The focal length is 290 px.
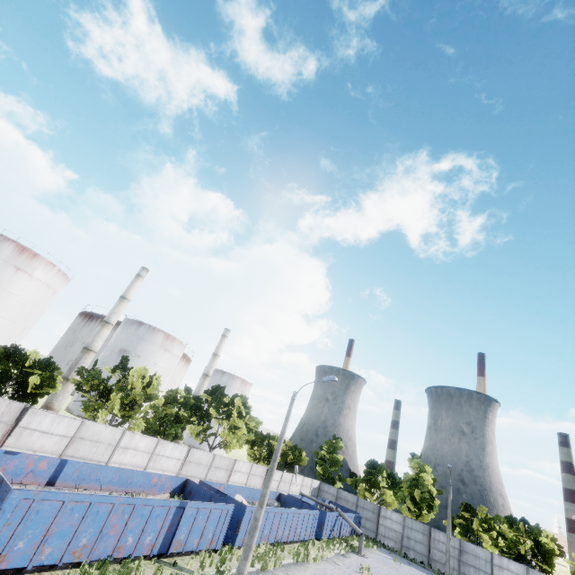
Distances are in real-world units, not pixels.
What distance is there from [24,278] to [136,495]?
36157 mm

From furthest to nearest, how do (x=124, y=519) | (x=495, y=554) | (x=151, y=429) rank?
(x=495, y=554) > (x=151, y=429) > (x=124, y=519)

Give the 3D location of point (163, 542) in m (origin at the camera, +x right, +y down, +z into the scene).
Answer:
(-5.68, 11.62, 13.12)

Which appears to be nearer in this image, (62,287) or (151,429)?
(151,429)

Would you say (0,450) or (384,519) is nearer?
(0,450)

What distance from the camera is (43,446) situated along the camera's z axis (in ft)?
49.1

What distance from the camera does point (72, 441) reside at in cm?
1596

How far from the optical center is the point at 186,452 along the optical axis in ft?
73.6

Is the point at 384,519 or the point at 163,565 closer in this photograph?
the point at 163,565

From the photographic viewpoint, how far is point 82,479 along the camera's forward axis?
558 inches

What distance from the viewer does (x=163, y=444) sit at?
2078 cm

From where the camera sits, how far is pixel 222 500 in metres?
17.3

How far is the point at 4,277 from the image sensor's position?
3538 cm

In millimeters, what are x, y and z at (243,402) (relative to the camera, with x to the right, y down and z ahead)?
(-5106, 13422, 33688)

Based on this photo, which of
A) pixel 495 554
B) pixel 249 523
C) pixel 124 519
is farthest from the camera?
pixel 495 554

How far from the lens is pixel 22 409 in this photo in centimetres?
1441

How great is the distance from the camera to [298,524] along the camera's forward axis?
22938 mm

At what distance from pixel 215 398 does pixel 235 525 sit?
14.9 meters

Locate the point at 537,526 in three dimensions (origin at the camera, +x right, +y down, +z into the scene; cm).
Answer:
(2861, 2738, 3288)

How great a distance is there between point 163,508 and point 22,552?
512 cm

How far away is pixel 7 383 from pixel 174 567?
1449 centimetres

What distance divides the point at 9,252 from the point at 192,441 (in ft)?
160

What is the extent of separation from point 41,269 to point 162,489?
35962mm
